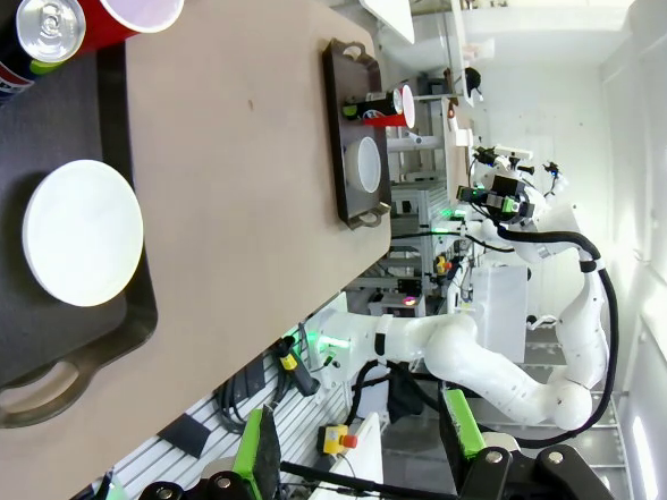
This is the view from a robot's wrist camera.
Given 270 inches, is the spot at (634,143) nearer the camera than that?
yes
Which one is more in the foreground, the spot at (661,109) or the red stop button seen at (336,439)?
the red stop button seen at (336,439)
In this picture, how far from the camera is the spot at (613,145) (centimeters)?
around 379.7 centimeters
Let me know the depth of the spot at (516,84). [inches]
around 158.7 inches
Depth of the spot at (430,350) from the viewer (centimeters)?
around 87.6 centimeters
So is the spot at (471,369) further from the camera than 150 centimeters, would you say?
no
